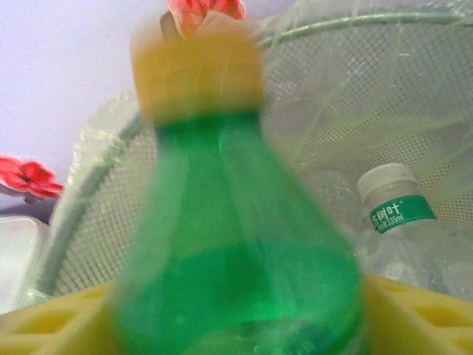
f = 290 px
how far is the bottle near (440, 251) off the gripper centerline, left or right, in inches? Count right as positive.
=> 5.0
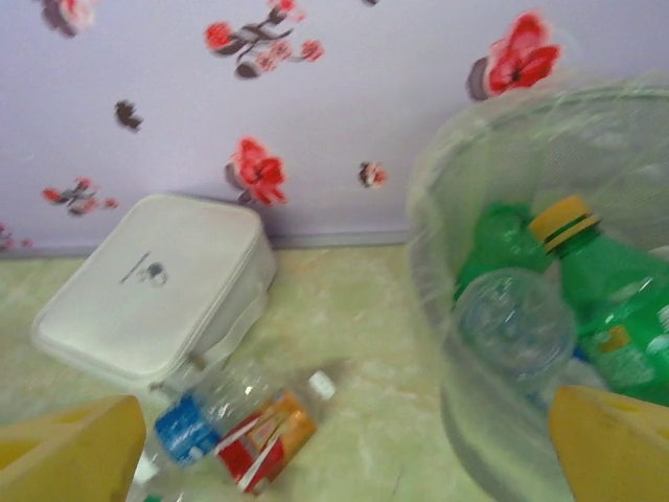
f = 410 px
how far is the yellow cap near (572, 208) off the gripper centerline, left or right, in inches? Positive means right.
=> 5.0
